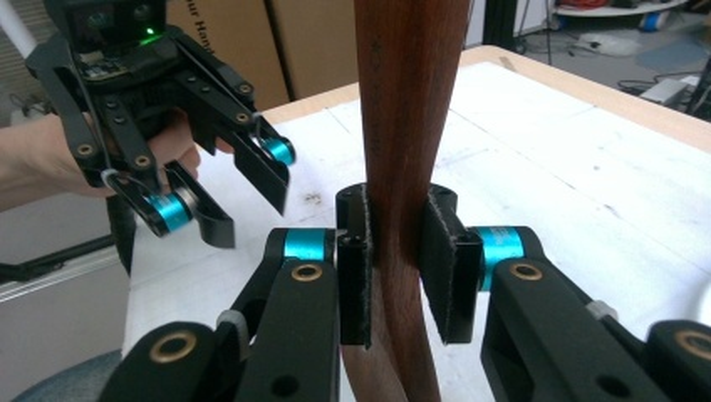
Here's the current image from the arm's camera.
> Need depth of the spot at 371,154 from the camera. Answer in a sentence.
It's about 8 centimeters away.
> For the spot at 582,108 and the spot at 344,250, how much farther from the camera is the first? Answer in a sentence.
The spot at 582,108 is farther by 34 centimeters.
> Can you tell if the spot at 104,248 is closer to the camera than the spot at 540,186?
No
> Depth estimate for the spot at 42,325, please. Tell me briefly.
About 112 centimeters.
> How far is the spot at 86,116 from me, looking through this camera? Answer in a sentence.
The spot at 86,116 sits about 17 centimeters away.
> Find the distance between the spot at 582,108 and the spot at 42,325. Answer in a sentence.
It comes to 150 centimeters.
